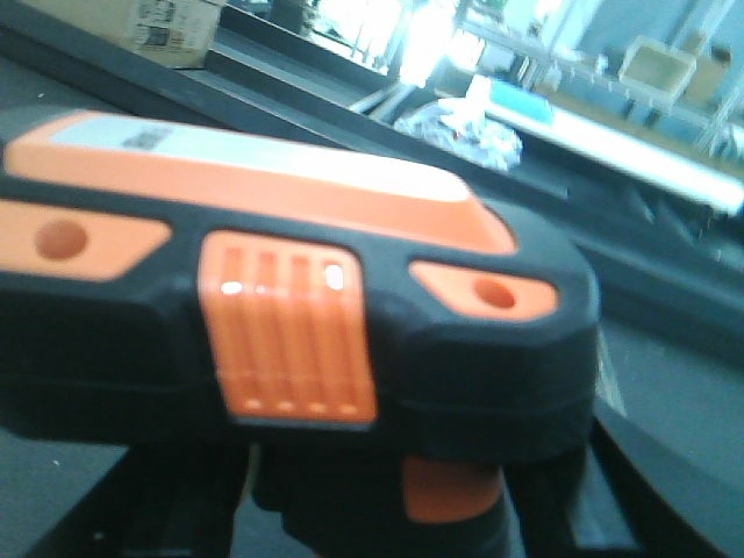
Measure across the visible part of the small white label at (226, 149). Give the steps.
True size ~ 6.2 cm
Opposite edges: (71, 126), (466, 186)
Size in the image = sqrt((466 - 71)**2 + (186 - 126)**2) = 400 px
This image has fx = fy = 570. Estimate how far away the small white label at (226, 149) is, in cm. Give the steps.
Depth = focal length * true size / size in the image = 570 * 6.2 / 400 = 8.8 cm
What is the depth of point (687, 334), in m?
0.74
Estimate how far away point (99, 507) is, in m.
0.09
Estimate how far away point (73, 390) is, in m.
0.07
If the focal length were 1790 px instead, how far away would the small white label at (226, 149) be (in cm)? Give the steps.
Depth = focal length * true size / size in the image = 1790 * 6.2 / 400 = 27.7 cm
